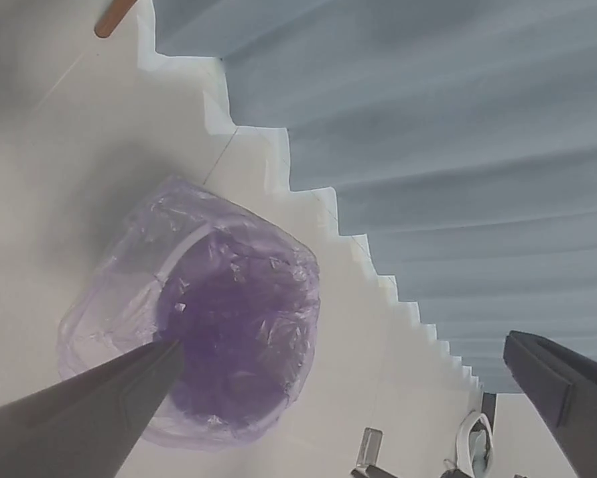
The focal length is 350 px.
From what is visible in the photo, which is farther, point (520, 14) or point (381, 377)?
point (381, 377)

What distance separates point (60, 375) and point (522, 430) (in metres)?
2.385

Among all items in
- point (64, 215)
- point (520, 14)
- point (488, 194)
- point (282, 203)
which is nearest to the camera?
point (520, 14)

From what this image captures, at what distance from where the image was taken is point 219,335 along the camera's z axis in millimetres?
485

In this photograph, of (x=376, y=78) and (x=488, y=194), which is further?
(x=488, y=194)

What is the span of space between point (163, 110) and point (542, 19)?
589mm

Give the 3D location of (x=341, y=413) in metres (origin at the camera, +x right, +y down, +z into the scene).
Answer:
(0.107, 0.479, 0.921)

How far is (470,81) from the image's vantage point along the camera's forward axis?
46.1cm

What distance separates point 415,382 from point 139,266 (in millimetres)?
1264

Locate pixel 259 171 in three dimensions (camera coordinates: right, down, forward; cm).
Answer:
(-8.5, -14.2, 73.6)

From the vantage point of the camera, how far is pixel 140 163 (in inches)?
20.60

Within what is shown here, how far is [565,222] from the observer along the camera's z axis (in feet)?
2.043

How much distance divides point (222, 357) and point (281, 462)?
1.449 feet

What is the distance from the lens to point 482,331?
48.88 inches

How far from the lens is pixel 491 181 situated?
62.1 centimetres

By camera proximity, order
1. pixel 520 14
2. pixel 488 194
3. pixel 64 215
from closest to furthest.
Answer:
pixel 520 14, pixel 64 215, pixel 488 194

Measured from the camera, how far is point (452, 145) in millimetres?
530

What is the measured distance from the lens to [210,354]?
0.471 m

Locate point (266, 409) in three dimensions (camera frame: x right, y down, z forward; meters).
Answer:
(-0.038, 0.194, 0.385)

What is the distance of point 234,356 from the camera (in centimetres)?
45.3

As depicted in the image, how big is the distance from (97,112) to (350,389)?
899mm

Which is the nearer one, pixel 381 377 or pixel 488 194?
pixel 488 194

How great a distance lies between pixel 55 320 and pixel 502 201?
779 millimetres
